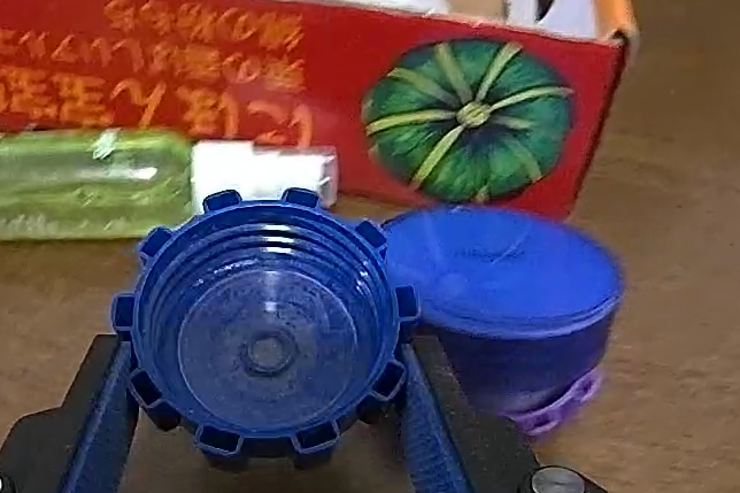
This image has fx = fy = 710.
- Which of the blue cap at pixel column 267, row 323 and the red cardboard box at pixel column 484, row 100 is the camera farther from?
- the red cardboard box
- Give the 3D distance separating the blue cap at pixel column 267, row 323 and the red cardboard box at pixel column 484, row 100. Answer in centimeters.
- roughly 9.5 centimeters
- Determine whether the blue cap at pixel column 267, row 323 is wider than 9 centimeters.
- nope
